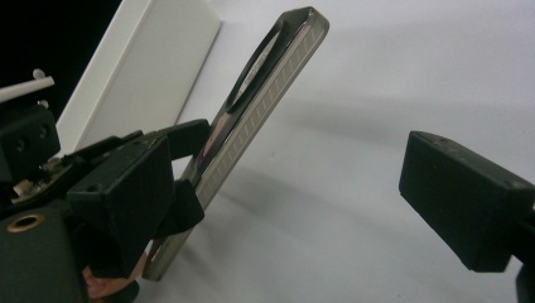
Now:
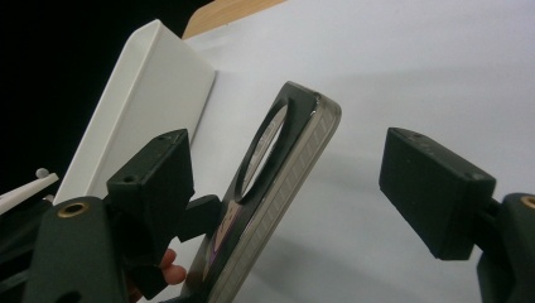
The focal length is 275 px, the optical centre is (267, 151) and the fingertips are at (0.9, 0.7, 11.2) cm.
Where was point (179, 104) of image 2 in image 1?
[182, 50]
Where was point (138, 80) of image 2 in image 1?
[144, 18]
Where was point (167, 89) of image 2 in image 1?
[172, 32]
